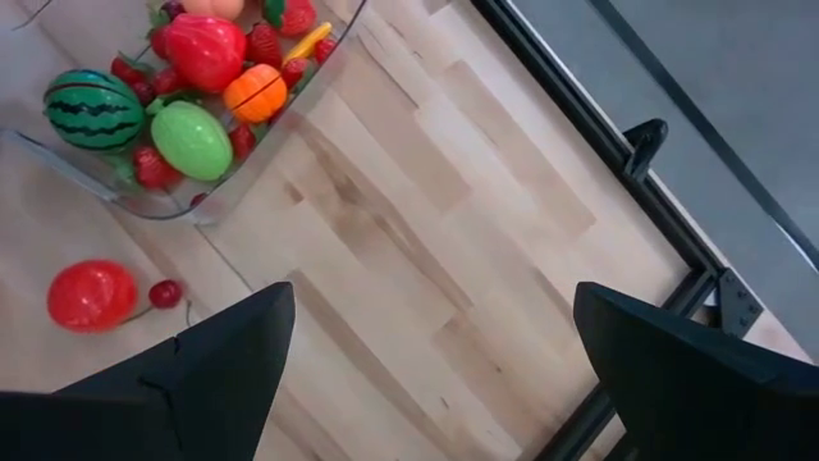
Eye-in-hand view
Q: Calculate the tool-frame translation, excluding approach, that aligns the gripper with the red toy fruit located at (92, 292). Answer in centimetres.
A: The alignment correction needed for the red toy fruit located at (92, 292) in the gripper's frame is 23.6 centimetres left and 9.1 centimetres down.
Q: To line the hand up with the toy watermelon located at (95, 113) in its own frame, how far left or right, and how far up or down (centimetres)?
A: The gripper should go 23.6 centimetres left and 2.9 centimetres up.
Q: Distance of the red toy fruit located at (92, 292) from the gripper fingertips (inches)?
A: About 11.9 inches straight-line.
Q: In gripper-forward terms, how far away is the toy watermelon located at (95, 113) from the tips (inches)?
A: About 8.3 inches, forward only.
